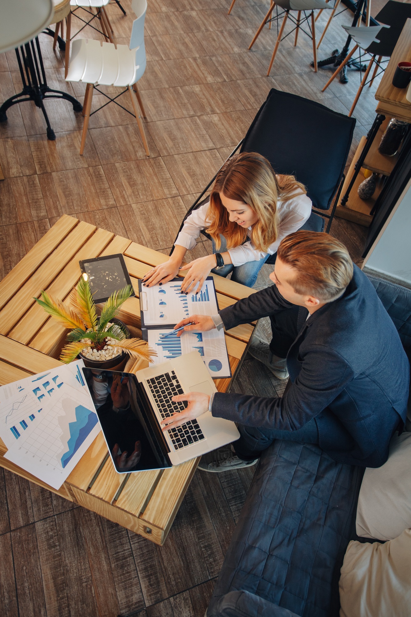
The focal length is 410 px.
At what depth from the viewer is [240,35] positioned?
4.34m

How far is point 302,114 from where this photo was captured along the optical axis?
2139 mm

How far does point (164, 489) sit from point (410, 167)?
6.90 feet

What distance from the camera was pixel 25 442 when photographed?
51.4 inches

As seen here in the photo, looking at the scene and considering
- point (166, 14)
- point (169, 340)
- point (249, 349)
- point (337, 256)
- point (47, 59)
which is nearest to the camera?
point (337, 256)

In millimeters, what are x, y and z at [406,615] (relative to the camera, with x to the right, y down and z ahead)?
(530, 809, 1088)

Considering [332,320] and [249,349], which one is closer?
[332,320]

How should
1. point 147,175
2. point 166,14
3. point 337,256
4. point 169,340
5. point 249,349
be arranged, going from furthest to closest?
point 166,14
point 147,175
point 249,349
point 169,340
point 337,256

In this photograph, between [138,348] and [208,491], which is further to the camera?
[208,491]

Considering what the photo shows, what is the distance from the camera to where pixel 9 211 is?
2.72m

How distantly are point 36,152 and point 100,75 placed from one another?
0.74 m

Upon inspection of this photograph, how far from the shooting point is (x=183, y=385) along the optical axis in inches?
57.5

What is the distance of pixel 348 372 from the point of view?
1.25 meters

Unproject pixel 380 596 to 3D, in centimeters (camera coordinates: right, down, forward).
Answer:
(49, 80, 115)

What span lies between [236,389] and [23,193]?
6.45 feet

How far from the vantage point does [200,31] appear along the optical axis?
167 inches

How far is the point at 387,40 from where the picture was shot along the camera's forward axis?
348 cm

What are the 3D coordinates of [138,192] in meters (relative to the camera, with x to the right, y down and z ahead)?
(-0.48, -0.83, 2.96)

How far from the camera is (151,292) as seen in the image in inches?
66.8

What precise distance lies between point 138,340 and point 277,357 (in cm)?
96

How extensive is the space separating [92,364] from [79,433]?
0.24 meters

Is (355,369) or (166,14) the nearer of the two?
(355,369)

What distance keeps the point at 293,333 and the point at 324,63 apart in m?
3.51
